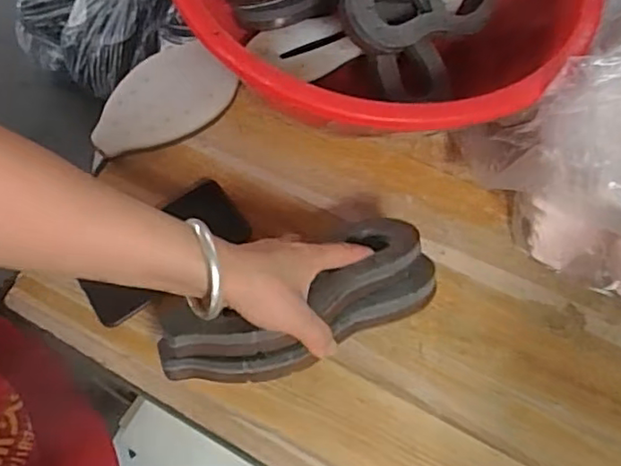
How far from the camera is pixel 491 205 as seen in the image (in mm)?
598

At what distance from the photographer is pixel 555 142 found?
0.486 m

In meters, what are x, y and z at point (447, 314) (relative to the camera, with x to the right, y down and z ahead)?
(0.118, 0.069, 0.549)

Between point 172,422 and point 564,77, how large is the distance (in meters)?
0.685

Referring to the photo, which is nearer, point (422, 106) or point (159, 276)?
point (159, 276)

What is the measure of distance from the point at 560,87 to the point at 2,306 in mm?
520

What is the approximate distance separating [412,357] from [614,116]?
24.9 cm

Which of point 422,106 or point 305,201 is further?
point 305,201

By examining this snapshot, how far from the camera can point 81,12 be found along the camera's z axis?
49.32 inches

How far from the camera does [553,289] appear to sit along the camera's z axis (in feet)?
1.844

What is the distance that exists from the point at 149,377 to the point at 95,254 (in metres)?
0.186

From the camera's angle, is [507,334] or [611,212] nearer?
[611,212]

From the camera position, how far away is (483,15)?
594 mm

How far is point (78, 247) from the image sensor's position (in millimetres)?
358

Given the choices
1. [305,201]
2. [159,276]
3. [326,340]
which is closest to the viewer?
[159,276]

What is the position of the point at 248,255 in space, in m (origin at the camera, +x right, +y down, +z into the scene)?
(-0.044, 0.015, 0.417)

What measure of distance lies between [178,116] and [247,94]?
77 mm

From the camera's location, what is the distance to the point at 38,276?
0.545 m

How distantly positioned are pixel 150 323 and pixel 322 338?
0.595 feet

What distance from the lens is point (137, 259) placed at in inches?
14.75

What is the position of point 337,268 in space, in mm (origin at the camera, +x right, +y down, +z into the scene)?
(19, 26, 468)

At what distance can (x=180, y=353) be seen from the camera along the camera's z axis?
0.444m

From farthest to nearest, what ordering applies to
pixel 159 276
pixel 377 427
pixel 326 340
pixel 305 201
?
1. pixel 305 201
2. pixel 377 427
3. pixel 326 340
4. pixel 159 276
